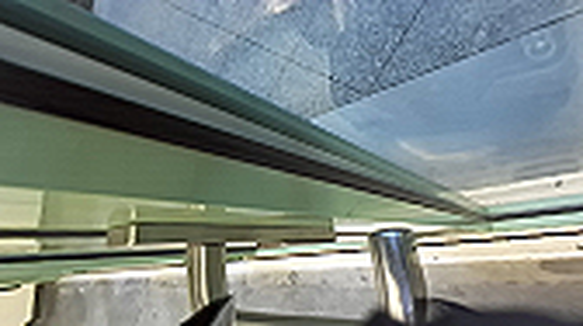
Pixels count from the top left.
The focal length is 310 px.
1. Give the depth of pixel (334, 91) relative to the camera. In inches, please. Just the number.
44.6
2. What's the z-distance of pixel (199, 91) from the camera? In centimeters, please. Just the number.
10.9
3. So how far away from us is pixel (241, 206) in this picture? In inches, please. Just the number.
6.5
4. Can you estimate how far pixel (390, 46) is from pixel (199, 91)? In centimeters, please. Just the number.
103.0
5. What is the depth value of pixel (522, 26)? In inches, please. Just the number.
33.7
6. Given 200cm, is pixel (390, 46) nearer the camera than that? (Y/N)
Y
